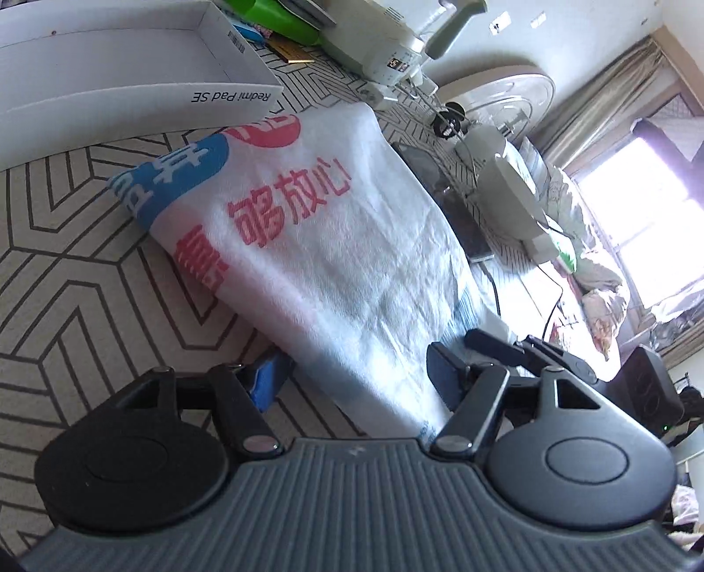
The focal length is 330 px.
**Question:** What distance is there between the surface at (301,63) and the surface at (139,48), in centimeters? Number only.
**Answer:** 21

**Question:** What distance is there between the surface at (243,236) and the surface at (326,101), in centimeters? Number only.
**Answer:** 26

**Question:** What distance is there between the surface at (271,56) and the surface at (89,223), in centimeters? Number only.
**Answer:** 30

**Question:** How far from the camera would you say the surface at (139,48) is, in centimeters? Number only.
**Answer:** 19

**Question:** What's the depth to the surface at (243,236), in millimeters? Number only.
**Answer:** 140

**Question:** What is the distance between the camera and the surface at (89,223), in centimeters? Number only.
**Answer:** 13

